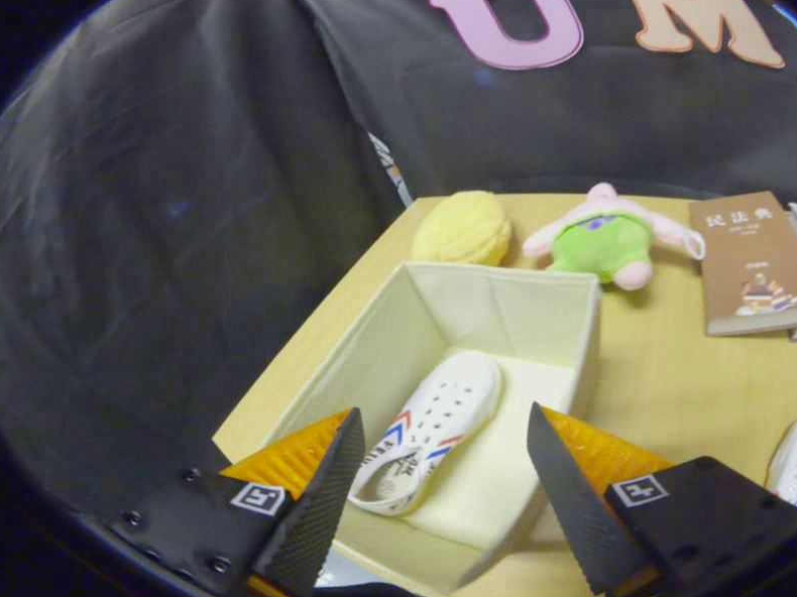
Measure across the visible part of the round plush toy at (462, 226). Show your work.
Real span ≈ 15.6 cm
Edges: (419, 224), (512, 229)
Span in the image = √((512 − 419)² + (229 − 224)²) = 93 px
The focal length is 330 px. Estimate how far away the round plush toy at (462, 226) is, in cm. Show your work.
Distance = focal length × real span ÷ span in the image = 330 × 15.6 ÷ 93 = 55.4 cm
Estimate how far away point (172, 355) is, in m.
0.49
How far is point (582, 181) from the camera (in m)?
0.70
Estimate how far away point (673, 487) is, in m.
0.06
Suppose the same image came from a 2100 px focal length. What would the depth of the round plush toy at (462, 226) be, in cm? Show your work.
Distance = focal length × real span ÷ span in the image = 2100 × 15.6 ÷ 93 = 352.3 cm
